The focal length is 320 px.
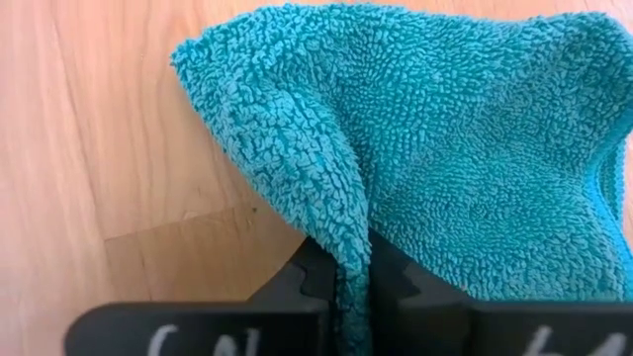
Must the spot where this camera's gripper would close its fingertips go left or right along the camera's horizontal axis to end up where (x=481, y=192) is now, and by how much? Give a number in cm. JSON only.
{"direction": "right", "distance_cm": 4.7}

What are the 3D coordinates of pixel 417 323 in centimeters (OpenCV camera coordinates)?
(1.6, 2.3, 4.9)

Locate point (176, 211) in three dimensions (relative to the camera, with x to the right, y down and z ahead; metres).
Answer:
(-0.044, 0.010, 0.099)

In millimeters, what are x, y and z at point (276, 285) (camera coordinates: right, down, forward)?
(-8, 20, 60)

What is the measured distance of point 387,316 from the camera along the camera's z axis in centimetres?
6.3

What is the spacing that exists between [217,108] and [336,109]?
38 mm

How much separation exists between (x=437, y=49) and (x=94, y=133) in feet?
0.374

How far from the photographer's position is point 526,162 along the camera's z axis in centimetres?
11.5

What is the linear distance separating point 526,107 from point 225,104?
103 mm

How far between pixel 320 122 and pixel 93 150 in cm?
6.9

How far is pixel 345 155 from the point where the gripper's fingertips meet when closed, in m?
0.030

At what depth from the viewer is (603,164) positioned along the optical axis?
0.118 meters

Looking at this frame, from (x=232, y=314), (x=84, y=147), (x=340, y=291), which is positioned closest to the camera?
(x=232, y=314)

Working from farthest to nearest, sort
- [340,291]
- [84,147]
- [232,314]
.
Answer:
1. [84,147]
2. [340,291]
3. [232,314]

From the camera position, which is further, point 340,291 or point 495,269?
point 495,269

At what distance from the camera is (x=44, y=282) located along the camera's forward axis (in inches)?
3.63

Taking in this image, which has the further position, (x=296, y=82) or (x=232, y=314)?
(x=296, y=82)

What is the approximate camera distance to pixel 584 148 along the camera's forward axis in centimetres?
11.3

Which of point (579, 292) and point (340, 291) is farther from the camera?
point (579, 292)

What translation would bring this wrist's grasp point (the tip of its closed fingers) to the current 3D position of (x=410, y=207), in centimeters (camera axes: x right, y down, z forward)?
(2.2, -0.8, 0.1)

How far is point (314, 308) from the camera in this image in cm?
3.5

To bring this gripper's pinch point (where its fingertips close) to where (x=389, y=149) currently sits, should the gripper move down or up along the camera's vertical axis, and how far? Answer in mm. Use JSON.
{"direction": "up", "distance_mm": 28}

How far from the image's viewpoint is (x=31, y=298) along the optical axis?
91 mm

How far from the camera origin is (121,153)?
0.320 ft

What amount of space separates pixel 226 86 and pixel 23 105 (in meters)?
0.060

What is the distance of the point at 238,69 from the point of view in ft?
0.313
